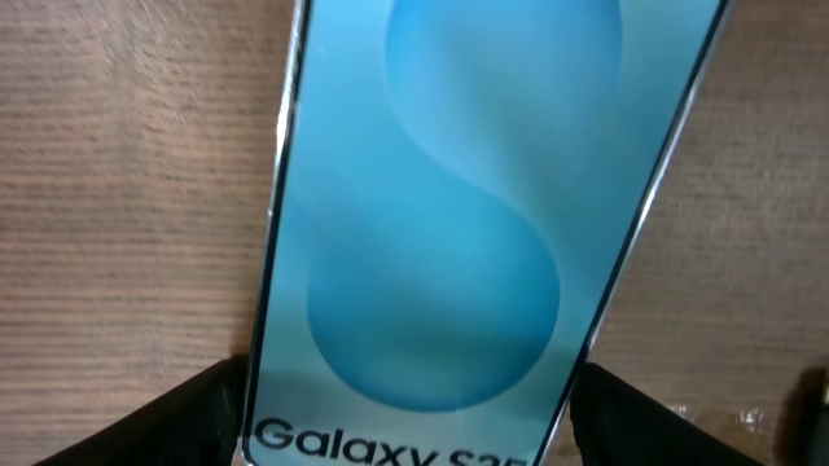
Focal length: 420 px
the phone at column 482, row 114 distance along gripper axis ... 5 mm
Aim at the phone at column 482, row 114 image vertical direction ... up
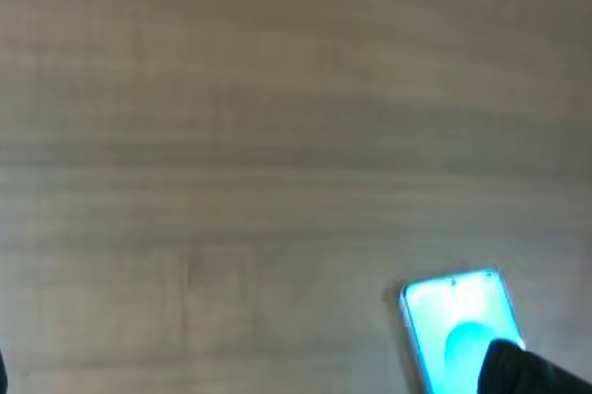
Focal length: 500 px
the phone at column 457, row 309 distance along gripper axis ... 143 mm
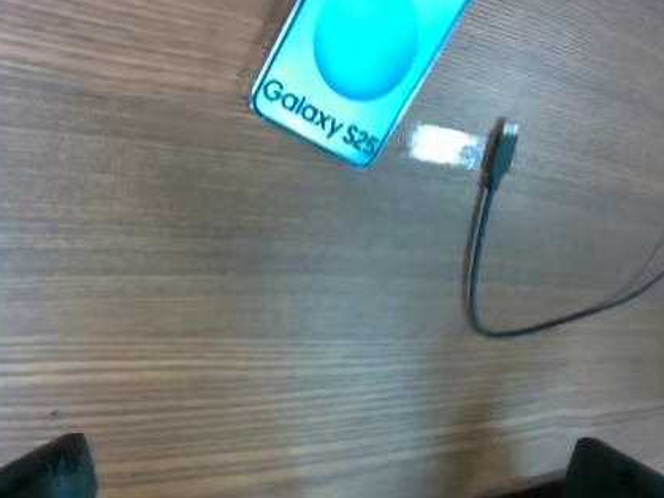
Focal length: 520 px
the phone at column 363, row 38 distance along gripper axis ... 175 mm
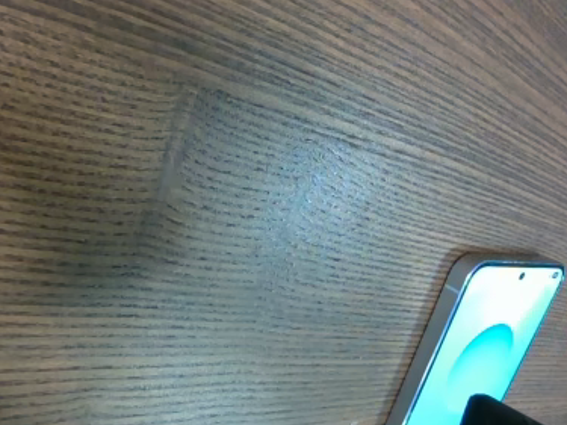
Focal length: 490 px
the phone at column 499, row 289 distance along gripper axis ... 83 mm
